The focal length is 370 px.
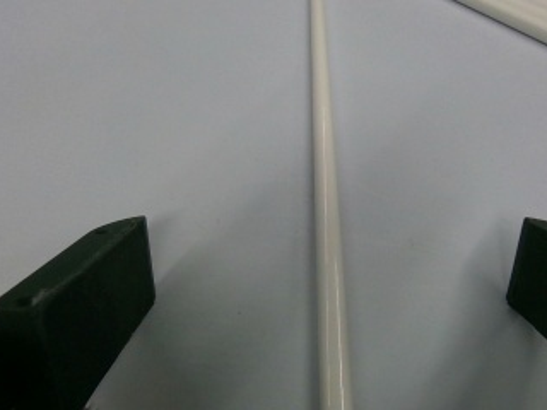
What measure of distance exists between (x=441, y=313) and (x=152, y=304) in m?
0.075

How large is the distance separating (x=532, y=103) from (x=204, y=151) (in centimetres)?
11.2

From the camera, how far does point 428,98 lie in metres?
0.124

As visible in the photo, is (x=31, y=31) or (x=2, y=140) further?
(x=31, y=31)

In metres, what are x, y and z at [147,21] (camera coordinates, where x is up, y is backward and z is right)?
(0.073, -0.150, -0.049)

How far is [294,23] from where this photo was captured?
0.145m

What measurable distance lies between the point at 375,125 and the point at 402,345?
6.9 cm

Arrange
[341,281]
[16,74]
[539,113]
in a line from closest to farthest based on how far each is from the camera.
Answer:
[341,281] < [539,113] < [16,74]

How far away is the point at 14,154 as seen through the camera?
124 millimetres

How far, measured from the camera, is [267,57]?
0.451 ft

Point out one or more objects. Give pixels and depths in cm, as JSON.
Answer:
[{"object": "stick", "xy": [327, 214], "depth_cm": 10.8}]

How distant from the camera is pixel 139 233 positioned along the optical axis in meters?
0.082

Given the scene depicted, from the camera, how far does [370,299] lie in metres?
0.096

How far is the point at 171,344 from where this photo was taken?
9.4 cm

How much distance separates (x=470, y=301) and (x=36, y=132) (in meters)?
0.143

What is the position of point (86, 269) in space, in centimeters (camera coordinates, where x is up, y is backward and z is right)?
(-1.1, -6.6, -3.2)

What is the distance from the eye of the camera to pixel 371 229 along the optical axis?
0.343ft
